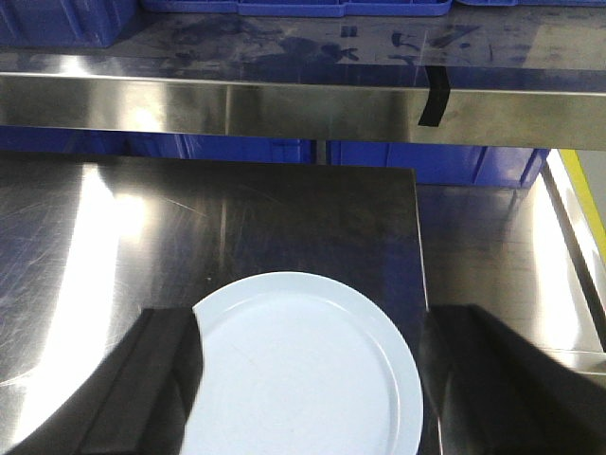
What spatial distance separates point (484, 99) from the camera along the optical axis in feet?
1.339

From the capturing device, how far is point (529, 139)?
0.432m

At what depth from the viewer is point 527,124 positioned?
16.59 inches

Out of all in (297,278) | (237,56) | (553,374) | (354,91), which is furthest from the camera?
(237,56)

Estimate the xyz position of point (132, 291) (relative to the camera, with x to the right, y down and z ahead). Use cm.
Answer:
(-14.0, 6.7, 38.9)

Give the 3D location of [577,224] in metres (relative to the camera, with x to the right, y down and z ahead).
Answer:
(0.560, 0.028, 0.958)

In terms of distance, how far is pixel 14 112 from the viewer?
1.514ft

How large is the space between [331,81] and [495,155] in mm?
691

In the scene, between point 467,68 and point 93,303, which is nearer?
point 93,303

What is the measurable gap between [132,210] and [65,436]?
40.4 cm

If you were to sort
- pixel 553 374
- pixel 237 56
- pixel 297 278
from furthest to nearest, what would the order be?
pixel 237 56 → pixel 297 278 → pixel 553 374

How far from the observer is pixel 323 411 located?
0.317m

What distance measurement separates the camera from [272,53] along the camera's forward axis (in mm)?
470

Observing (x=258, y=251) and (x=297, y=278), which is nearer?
(x=297, y=278)

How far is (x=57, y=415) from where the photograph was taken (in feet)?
0.246

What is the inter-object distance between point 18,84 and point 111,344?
265mm

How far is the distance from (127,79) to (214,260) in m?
0.184

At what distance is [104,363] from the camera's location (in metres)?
0.089

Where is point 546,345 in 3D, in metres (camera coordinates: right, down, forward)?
(0.428, 0.236, 0.822)

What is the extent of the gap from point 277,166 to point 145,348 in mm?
411

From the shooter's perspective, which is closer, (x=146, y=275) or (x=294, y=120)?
(x=146, y=275)

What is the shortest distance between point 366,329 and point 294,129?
0.202m

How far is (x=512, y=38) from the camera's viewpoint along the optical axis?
1.640 feet
